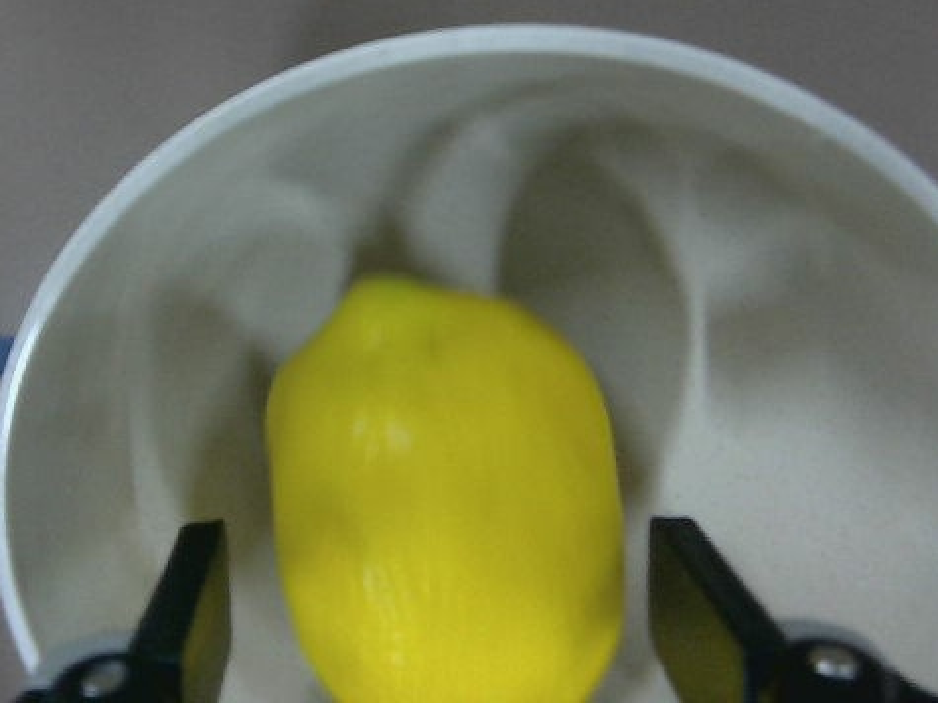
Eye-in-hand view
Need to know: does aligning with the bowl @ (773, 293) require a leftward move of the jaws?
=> No
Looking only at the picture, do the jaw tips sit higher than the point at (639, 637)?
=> Yes
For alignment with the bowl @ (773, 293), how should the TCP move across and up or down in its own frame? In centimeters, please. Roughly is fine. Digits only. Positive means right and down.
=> 7, -4
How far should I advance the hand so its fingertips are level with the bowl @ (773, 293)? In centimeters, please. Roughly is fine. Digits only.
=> 2
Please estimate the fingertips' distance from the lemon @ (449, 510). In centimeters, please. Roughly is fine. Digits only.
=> 3
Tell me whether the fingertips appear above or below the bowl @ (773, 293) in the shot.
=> Below
